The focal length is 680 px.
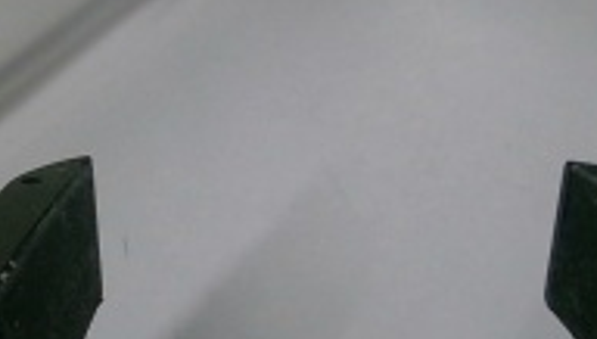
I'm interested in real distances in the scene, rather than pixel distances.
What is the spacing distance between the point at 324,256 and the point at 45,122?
0.07 meters

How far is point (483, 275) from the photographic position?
15.9cm

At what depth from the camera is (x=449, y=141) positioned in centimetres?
17.9

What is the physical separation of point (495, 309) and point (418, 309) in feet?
0.06

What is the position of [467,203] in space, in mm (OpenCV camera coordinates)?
(41, 9, 169)

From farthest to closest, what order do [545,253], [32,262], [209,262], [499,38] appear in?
1. [499,38]
2. [545,253]
3. [209,262]
4. [32,262]

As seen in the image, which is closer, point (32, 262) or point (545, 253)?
point (32, 262)

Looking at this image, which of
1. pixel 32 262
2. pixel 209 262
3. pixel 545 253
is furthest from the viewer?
pixel 545 253

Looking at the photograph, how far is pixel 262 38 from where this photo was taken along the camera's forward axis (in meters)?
0.18

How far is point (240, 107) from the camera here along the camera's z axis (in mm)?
171

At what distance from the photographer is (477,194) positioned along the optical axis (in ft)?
0.56

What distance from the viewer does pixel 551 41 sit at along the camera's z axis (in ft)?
0.69

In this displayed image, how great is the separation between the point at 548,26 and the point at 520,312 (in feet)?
0.32

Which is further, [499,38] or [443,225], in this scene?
[499,38]

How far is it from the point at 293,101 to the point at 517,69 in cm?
6.9

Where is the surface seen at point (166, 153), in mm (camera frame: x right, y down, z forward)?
(-31, -4, 158)

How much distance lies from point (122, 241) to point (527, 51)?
0.13 m

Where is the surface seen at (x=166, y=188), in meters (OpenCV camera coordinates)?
(-0.031, 0.004, 0.153)

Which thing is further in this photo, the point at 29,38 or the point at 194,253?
the point at 29,38

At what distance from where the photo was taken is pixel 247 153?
6.41 inches

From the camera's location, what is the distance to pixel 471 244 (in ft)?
0.53

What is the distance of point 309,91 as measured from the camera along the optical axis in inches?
7.00

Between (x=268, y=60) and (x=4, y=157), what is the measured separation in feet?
0.24
